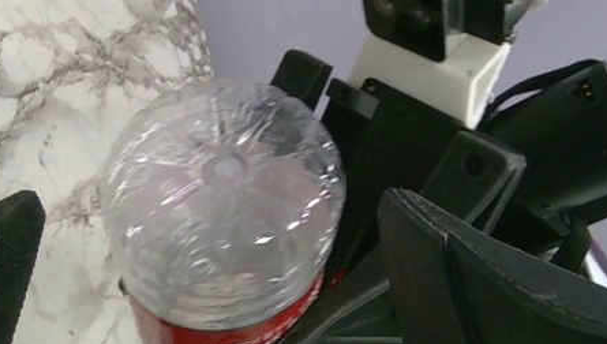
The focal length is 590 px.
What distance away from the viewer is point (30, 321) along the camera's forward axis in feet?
1.407

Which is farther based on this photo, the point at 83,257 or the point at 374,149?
the point at 83,257

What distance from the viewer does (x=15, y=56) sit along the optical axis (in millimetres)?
452

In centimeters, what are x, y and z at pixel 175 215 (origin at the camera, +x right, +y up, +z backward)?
(-3.1, -1.0, -14.2)

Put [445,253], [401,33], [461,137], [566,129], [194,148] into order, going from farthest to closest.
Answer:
1. [566,129]
2. [401,33]
3. [461,137]
4. [194,148]
5. [445,253]

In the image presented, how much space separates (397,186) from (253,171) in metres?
0.104

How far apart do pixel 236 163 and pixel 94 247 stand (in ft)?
1.351

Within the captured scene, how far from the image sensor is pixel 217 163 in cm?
14.6

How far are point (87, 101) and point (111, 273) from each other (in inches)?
6.37

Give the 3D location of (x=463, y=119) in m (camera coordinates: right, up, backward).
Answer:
(0.062, 0.021, -0.240)

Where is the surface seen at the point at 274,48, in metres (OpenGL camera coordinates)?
(-0.043, 0.180, -0.851)

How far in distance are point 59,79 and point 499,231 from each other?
38.2cm

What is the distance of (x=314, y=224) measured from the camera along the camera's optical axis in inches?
6.11

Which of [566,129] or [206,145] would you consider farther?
[566,129]

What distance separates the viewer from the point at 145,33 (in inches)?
26.10

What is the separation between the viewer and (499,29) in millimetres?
227

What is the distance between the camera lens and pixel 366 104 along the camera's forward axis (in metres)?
0.253

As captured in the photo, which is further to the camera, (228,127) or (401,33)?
(401,33)

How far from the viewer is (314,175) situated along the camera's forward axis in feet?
0.510

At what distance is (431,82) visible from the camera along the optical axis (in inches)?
9.66

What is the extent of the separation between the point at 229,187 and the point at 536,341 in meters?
0.083

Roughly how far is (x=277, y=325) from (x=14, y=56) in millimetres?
385

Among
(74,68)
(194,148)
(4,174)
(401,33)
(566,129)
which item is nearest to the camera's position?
(194,148)
